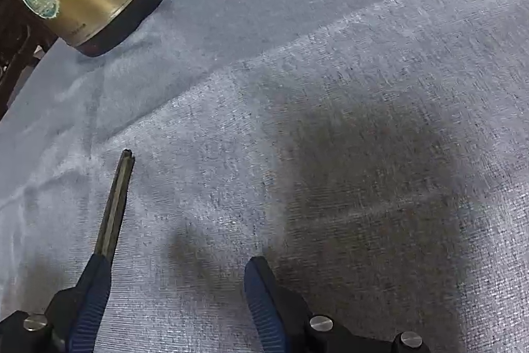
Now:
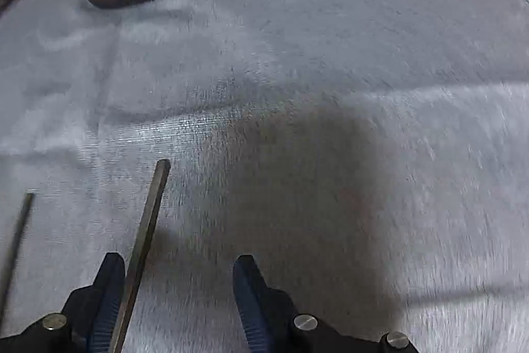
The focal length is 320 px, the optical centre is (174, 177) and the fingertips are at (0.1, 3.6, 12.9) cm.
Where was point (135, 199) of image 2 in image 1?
[113, 191]
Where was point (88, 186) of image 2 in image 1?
[85, 192]
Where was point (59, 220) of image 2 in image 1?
[71, 229]
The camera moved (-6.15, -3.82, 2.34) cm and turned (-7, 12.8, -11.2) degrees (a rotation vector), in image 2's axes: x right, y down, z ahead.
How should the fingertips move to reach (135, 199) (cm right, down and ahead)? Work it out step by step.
Same point in image 1: (113, 191)
Lens distortion: small
Corrected for the turn = (113, 191) rotated by (7, -12.8, 11.2) degrees = (36, 131)
Parallax in x = 36 - 135 = -99 px
Pixels from centre = 36 - 174 = -138 px
Depth = (focal length * move right - pixels from centre * move ahead) / parallax = (320 * (-6.15) - (-138) * 2.34) / (-99) = (-1968 - (-322.92)) / (-99) = -1645.08 / (-99) = 16.6 cm
Right of the camera = (x - centre x) * depth / focal length = (135 - 174) * 16.6 / 320 = -2.0 cm
Down from the camera = (y - centre y) * depth / focal length = (199 - 177) * 16.6 / 320 = 1.1 cm
From the fingertips = (right, down, depth) - fingertips = (-2.0, 1.1, 16.6) - (0.1, 3.6, 12.9) = (-2.1, -2.5, 3.7) cm
Is that point where the fingertips would close? no
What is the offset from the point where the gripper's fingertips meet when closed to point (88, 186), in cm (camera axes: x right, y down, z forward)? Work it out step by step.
Same point in image 1: (85, 192)
Lens distortion: small
Corrected for the turn = (85, 192) rotated by (7, -12.8, 11.2) degrees = (4, 126)
Parallax in x = 4 - 88 = -84 px
Pixels from centre = 4 - 174 = -170 px
Depth = (focal length * move right - pixels from centre * move ahead) / parallax = (320 * (-6.15) - (-170) * 2.34) / (-84) = (-1968 - (-397.8)) / (-84) = -1570.2 / (-84) = 18.7 cm
Right of the camera = (x - centre x) * depth / focal length = (88 - 174) * 18.7 / 320 = -5.0 cm
Down from the camera = (y - centre y) * depth / focal length = (186 - 177) * 18.7 / 320 = 0.5 cm
From the fingertips = (right, down, depth) - fingertips = (-5.0, 0.5, 18.7) - (0.1, 3.6, 12.9) = (-5.1, -3.1, 5.8) cm
Is that point where the fingertips would close? no
